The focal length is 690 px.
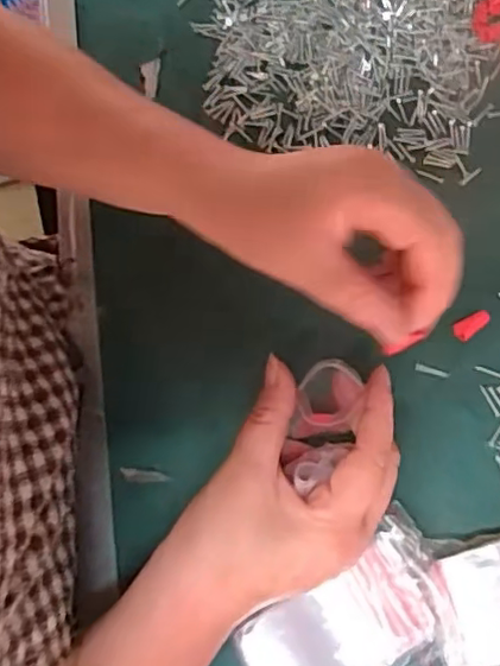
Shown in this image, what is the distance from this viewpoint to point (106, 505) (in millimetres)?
412

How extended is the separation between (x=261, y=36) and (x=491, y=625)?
0.408 metres

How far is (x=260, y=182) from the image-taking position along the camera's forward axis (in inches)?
11.57

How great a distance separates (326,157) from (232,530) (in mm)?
166

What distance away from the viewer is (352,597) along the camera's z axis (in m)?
0.371

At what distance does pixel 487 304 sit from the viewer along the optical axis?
1.346 ft

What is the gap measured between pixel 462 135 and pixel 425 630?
0.308 m

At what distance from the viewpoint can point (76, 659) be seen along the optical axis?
33.8 cm

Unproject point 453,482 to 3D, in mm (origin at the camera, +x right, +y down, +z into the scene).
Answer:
(115, 83, 385)

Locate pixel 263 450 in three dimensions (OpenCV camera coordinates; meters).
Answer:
(0.008, 0.051, 0.318)

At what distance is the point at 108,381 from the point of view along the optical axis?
43.8 cm

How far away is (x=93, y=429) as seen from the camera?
0.424 meters

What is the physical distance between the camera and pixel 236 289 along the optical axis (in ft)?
1.479

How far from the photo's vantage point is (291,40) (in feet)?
1.589

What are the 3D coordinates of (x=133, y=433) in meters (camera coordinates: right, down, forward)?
(-0.063, 0.055, 0.426)
